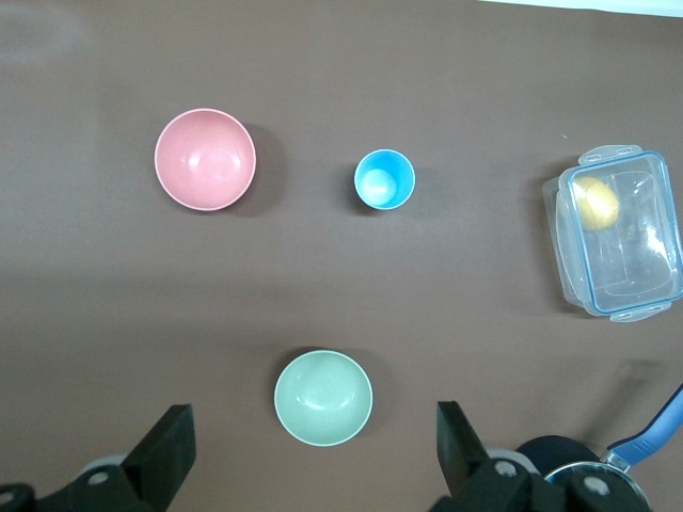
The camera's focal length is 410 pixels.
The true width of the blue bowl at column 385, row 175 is 8 cm.
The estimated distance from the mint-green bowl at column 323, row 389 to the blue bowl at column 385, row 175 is 33 cm.
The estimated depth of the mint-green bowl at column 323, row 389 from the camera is 61 cm.
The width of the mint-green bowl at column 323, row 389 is 14 cm.
